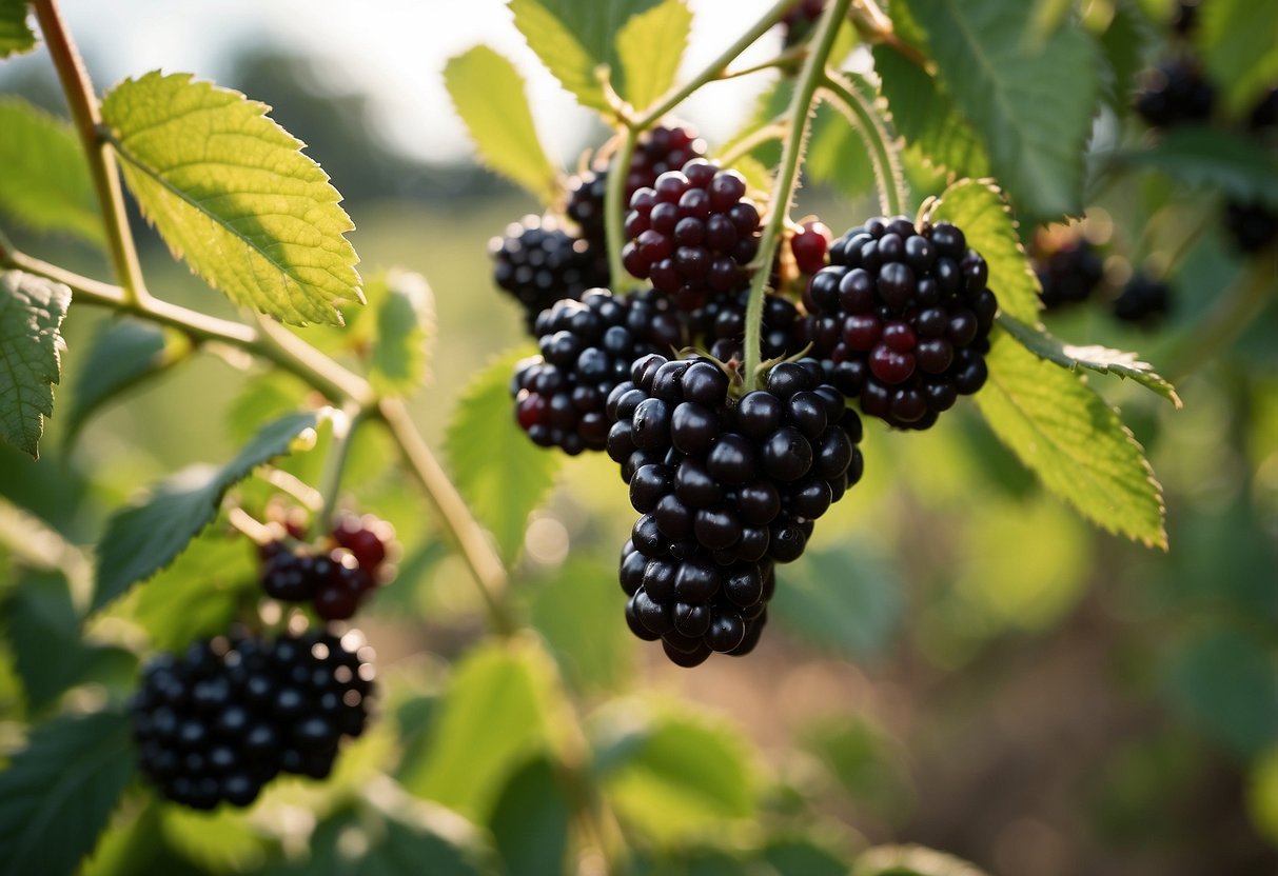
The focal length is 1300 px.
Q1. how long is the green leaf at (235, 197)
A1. ~35 millimetres.

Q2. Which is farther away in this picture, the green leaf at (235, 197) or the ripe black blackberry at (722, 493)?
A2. The green leaf.

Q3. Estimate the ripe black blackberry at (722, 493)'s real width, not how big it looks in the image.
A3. ~19 millimetres.

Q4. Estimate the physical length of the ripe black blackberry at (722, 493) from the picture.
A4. ~29 millimetres.

